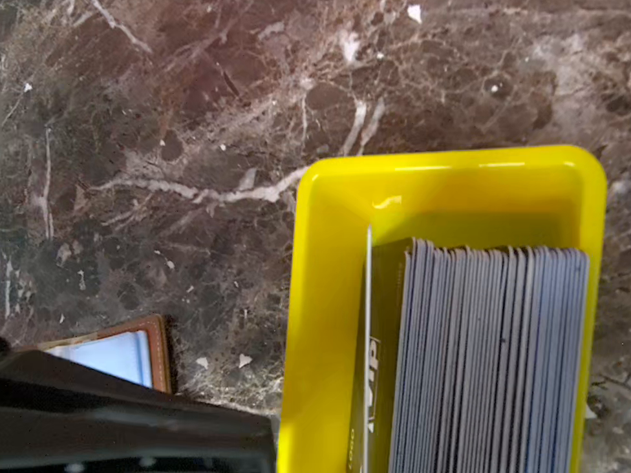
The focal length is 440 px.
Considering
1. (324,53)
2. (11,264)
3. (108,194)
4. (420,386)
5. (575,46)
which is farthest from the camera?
(11,264)

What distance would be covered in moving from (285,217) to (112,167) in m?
0.136

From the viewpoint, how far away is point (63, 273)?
0.304 meters

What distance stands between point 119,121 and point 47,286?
11.8 centimetres

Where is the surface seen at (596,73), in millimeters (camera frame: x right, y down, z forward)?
(98, -52, 149)

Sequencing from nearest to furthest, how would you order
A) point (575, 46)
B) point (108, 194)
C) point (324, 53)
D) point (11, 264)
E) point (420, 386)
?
point (420, 386)
point (575, 46)
point (324, 53)
point (108, 194)
point (11, 264)

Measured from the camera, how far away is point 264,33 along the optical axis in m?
0.234

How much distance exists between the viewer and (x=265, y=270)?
8.49 inches

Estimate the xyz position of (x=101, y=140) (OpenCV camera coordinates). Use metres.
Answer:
(-0.131, -0.053, 0.297)

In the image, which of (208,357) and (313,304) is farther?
(208,357)

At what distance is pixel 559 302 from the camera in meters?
0.105

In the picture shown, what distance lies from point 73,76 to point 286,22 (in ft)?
0.561

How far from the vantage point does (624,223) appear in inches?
5.40

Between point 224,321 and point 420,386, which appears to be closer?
point 420,386

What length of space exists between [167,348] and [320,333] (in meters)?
0.123

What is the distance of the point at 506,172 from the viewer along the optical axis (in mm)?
123

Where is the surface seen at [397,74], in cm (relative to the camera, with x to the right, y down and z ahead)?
(3.6, -6.2, 19.1)

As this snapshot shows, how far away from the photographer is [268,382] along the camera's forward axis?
0.206 m

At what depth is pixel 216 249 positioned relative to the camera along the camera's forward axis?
23.5cm

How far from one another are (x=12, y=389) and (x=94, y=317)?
0.171m

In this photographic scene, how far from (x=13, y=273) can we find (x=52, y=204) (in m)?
0.064

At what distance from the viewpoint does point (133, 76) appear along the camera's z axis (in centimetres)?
28.6

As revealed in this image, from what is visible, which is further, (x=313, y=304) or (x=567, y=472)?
(x=313, y=304)
